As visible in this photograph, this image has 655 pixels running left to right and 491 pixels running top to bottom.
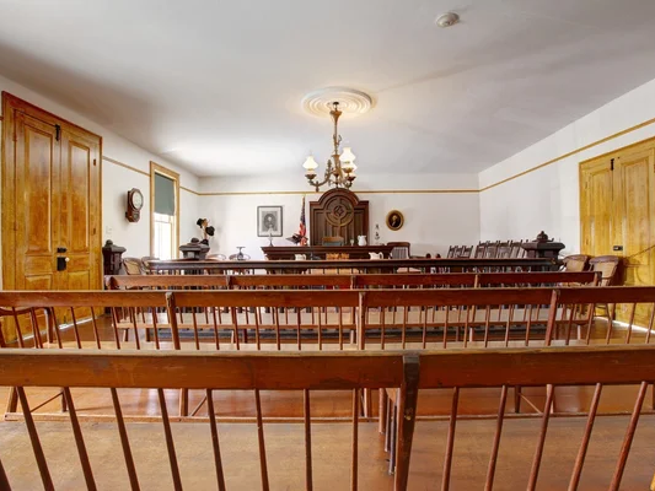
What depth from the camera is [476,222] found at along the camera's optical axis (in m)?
9.28

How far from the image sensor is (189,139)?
627 centimetres

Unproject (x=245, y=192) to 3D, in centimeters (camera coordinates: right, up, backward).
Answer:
(-223, 146, -962)

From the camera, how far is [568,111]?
4.95 metres

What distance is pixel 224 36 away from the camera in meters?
3.16

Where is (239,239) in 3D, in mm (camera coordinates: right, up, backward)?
(-2398, 153, -9613)

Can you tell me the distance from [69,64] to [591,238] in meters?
6.89

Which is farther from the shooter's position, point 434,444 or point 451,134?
point 451,134

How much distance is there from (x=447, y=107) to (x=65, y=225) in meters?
5.36

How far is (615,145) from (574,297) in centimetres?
430

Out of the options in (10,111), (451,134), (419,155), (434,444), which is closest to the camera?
(434,444)

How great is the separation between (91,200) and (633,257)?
7.40m

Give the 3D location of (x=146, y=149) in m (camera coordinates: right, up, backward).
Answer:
(-3.47, 1.86, -6.83)

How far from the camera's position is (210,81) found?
13.3 feet

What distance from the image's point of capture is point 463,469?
1.08m

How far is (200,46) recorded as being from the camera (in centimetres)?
332

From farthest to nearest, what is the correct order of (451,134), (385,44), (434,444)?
(451,134)
(385,44)
(434,444)

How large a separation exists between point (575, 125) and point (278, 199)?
672 cm

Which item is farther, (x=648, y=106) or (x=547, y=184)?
(x=547, y=184)

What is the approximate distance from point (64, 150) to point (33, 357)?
5.29 meters

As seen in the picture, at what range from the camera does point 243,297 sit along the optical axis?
1.61 metres

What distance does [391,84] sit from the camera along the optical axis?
406 centimetres

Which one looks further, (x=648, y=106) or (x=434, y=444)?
(x=648, y=106)
